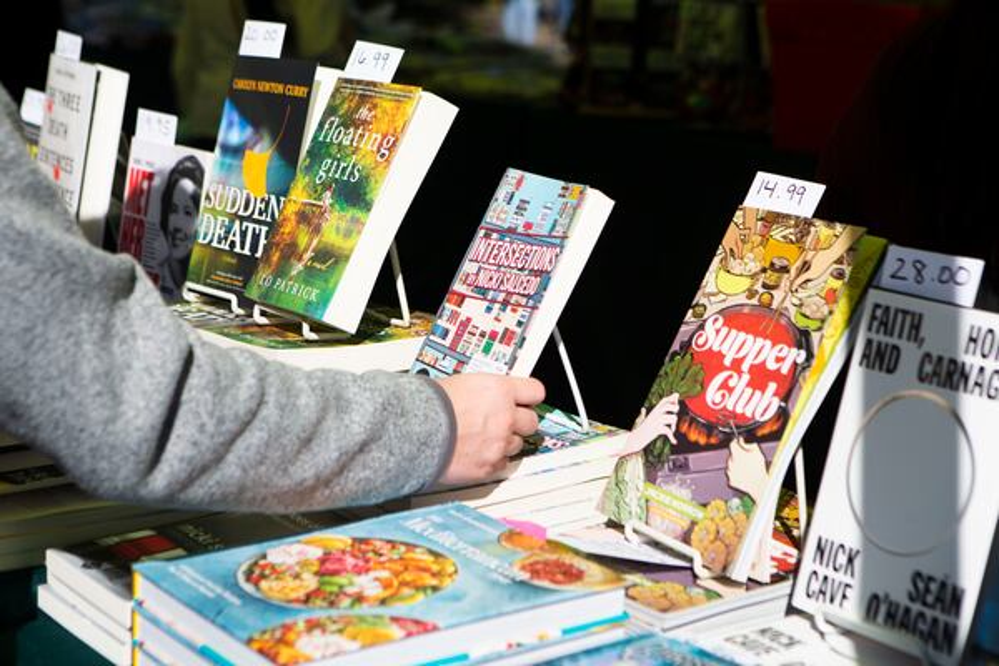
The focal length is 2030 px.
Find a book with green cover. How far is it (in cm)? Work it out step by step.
Location: (343, 205)
Endpoints: (300, 315), (393, 85)
Size in pixels = sqrt((393 - 300)^2 + (315 - 85)^2) = 248 px
Actual size: about 19.4 cm
Depth = focal length * actual size / size in pixels = 2030 * 19.4 / 248 = 158.8 cm
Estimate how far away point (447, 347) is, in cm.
150.9
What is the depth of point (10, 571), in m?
1.416
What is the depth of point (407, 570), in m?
1.226
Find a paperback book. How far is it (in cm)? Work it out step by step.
Location: (741, 387)
Endpoints: (678, 540), (811, 220)
Size in pixels = sqrt((811 - 678)^2 + (540 - 220)^2) = 347 px
Actual size: about 23.3 cm
Depth = focal length * actual size / size in pixels = 2030 * 23.3 / 347 = 136.3 cm
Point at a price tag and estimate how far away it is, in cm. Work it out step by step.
Location: (931, 275)
Endpoints: (881, 267), (979, 282)
Size in pixels = sqrt((979 - 881)^2 + (282 - 267)^2) = 99 px
Actual size: about 6.3 cm
Depth = focal length * actual size / size in pixels = 2030 * 6.3 / 99 = 129.2 cm
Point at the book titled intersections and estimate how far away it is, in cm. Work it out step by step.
Location: (515, 277)
Endpoints: (447, 375), (573, 183)
Size in pixels = sqrt((573 - 447)^2 + (375 - 183)^2) = 230 px
Actual size: about 16.8 cm
Depth = focal length * actual size / size in pixels = 2030 * 16.8 / 230 = 148.3 cm
